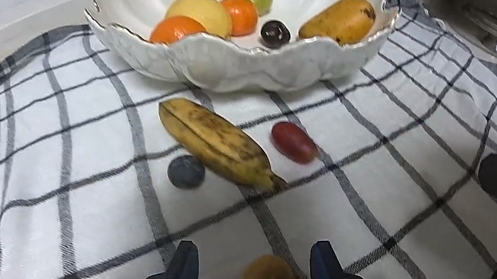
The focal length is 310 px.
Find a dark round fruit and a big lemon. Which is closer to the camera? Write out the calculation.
Dark round fruit: at (186, 172), depth ≈ 16.7 cm
Big lemon: at (205, 9), depth ≈ 22.4 cm
Compare the depths: 16.7 < 22.4
Answer: dark round fruit
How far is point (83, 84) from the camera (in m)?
0.24
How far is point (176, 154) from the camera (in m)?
0.19
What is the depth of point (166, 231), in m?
0.15
